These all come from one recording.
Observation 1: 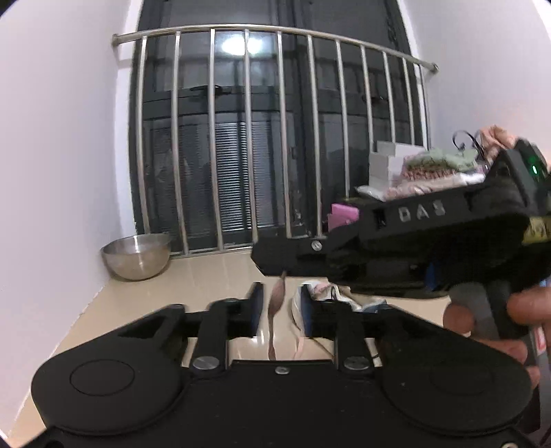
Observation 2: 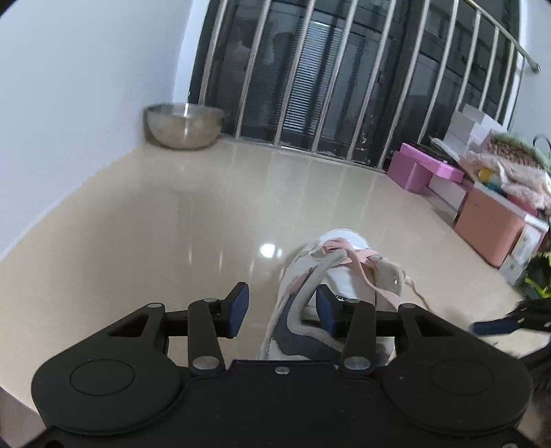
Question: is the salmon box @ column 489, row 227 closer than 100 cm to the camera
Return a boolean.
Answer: True

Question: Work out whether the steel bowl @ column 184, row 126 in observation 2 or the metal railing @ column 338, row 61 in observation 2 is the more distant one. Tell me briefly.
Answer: The more distant is the metal railing.

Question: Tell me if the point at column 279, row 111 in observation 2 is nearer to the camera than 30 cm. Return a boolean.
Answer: False

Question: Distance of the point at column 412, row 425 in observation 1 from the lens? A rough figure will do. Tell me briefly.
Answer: Approximately 3 cm.

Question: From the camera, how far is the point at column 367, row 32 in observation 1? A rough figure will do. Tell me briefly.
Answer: 94 cm from the camera.

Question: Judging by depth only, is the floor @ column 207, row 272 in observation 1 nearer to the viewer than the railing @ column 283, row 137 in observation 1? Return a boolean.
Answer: True

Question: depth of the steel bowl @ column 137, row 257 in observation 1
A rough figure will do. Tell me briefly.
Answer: Somewhere near 59 cm.

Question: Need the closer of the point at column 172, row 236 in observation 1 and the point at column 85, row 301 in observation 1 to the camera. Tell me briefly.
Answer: The point at column 85, row 301 in observation 1 is closer.

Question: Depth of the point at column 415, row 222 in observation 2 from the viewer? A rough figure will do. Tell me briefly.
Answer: Roughly 51 cm.

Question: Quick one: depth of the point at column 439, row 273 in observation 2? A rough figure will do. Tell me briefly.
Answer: It's about 35 cm away.

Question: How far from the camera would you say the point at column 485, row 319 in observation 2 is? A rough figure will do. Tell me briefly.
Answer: It's about 27 cm away.

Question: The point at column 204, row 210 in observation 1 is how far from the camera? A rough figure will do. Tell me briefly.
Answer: Estimated at 84 cm.

